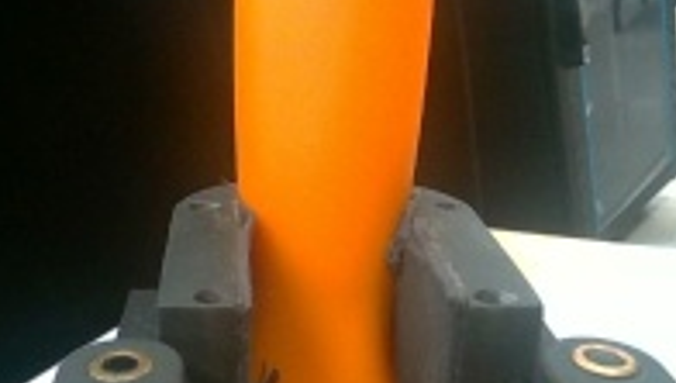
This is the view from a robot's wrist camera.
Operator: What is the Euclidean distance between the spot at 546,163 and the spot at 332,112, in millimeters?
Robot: 1538 millimeters
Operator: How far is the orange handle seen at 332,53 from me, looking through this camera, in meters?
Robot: 0.087 meters
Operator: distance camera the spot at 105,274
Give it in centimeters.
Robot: 123.2 centimeters
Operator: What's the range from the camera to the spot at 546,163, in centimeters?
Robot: 156.8 centimeters
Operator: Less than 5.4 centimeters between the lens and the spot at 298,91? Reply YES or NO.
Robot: NO
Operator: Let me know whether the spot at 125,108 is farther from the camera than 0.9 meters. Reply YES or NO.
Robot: YES
